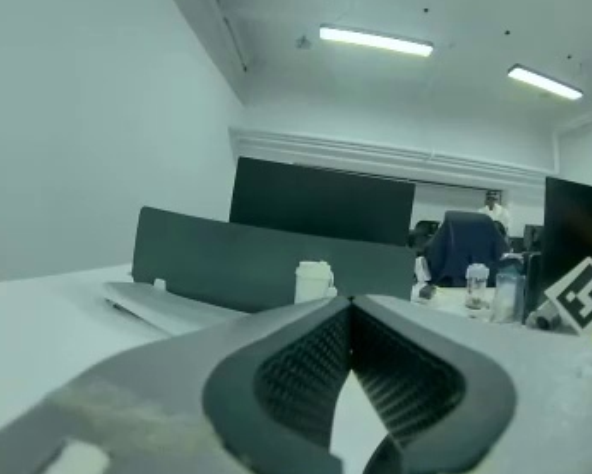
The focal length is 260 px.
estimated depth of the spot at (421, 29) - 6.6 ft
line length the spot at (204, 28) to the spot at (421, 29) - 7.9 ft
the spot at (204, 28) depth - 6.8 ft
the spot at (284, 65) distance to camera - 10.6 ft
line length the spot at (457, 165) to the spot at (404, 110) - 3.4 ft
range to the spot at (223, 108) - 9.4 ft
